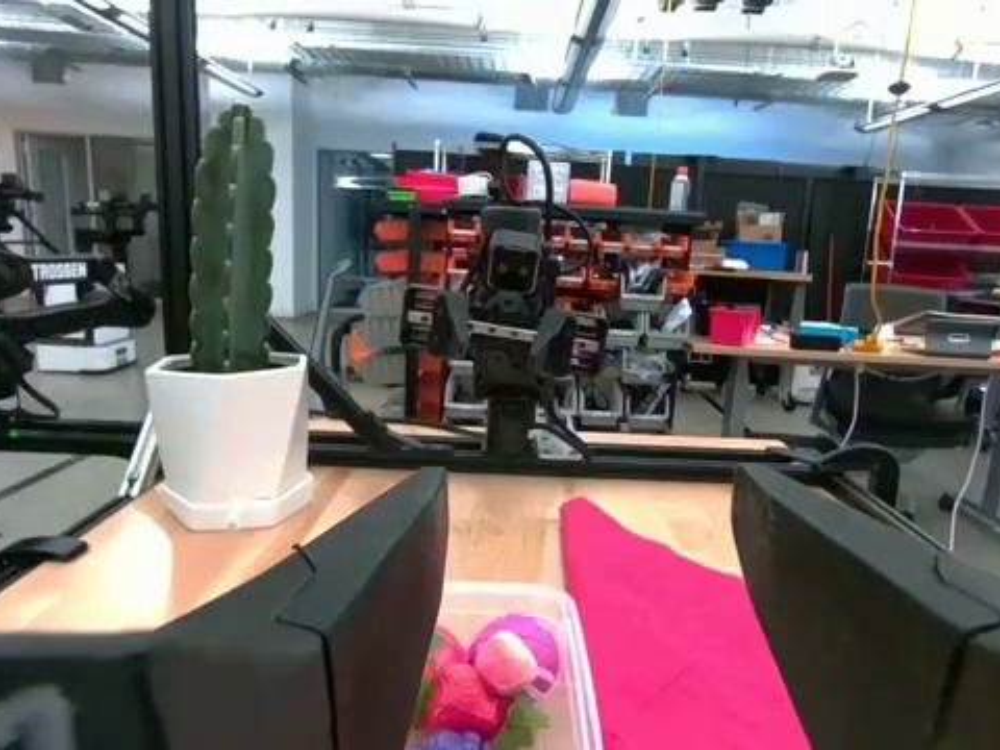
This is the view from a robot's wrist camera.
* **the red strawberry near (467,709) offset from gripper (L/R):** 3.7 cm left
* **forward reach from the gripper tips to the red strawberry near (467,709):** 14.5 cm
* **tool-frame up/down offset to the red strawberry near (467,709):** 20.0 cm down
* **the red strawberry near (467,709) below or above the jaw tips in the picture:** below
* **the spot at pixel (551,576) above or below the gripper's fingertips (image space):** below
